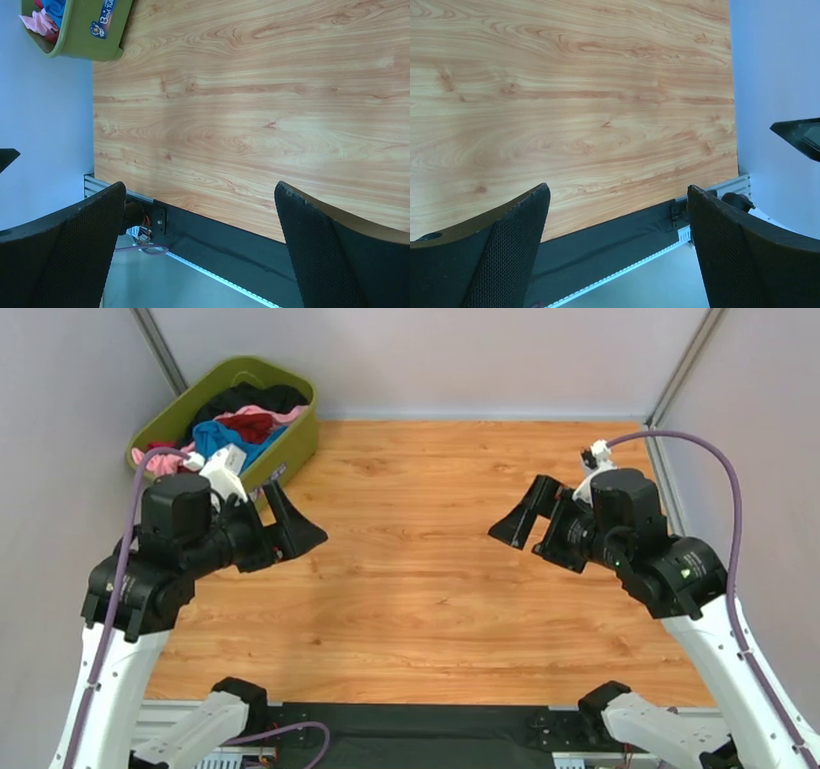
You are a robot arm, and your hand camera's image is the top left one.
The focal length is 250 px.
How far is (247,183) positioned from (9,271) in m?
0.43

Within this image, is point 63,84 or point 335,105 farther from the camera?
point 63,84

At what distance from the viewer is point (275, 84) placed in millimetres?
418

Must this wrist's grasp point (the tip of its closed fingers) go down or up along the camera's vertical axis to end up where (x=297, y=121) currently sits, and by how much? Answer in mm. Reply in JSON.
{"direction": "up", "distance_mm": 71}

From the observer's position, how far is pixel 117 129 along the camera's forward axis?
0.71 metres

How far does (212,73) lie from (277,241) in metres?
0.34

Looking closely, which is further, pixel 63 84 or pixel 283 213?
pixel 63 84

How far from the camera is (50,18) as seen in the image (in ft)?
2.12

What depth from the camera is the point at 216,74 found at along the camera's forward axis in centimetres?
48.9

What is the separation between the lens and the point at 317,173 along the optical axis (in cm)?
38.8

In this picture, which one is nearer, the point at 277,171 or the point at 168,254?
the point at 277,171

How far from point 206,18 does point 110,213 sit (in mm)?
476

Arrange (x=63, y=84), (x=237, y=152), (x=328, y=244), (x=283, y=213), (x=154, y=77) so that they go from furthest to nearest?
(x=63, y=84) → (x=154, y=77) → (x=237, y=152) → (x=283, y=213) → (x=328, y=244)

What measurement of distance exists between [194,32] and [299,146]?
31.4 cm

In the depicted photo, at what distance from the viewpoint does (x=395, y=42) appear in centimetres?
31.5

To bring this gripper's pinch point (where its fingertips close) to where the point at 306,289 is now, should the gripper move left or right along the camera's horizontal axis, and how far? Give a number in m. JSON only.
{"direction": "right", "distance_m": 0.046}

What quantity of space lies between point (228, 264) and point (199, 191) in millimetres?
161

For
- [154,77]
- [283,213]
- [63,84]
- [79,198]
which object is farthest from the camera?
[79,198]

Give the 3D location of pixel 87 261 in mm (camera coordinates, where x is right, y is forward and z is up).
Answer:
(-46, 99, -44)

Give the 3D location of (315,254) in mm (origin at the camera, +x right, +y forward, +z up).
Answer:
(45, 98, -40)

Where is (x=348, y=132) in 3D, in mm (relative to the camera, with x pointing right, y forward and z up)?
(213, 357, 30)

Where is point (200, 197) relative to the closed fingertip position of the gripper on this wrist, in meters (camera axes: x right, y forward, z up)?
(-0.002, 0.393, -0.075)

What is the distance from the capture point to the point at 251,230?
47.1cm

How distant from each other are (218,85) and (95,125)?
48.7 cm

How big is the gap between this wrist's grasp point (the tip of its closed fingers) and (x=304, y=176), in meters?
0.30

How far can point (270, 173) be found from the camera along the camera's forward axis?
438mm

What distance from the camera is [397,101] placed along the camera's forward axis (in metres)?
0.32
